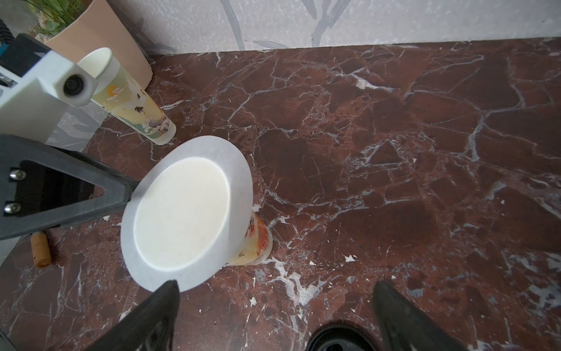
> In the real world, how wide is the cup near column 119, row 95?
6.8cm
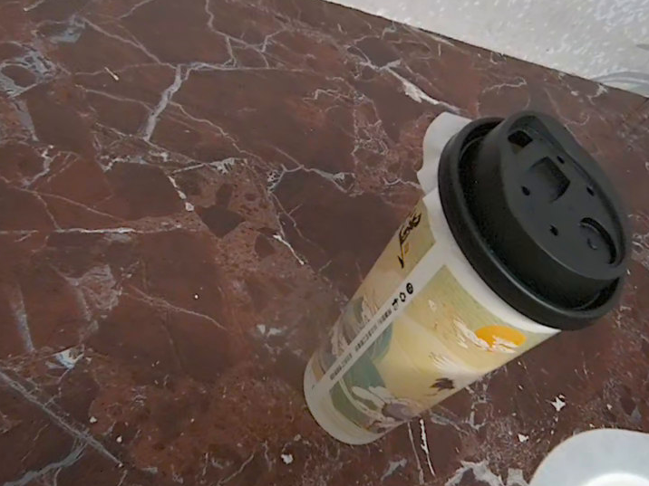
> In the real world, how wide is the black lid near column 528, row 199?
8.9cm
